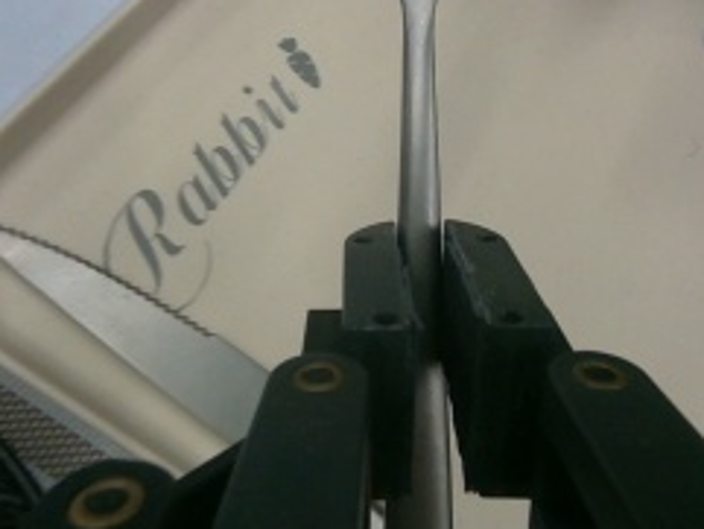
sensor-to-surface at (194, 369) distance (millimeters) = 177
the surface at (655, 372) z distance from camera (millimeters) = 215
camera-to-surface at (51, 194) distance (millimeters) = 180
proximity winner the surface at (92, 71) vs the surface at (638, 7) = surface at (92, 71)
viewer distance to the surface at (106, 223) (millimeters) = 182
the surface at (632, 232) depth estimate (millimeters) = 229
3D dist the surface at (51, 194) to the surface at (638, 7) (millimeters) = 242
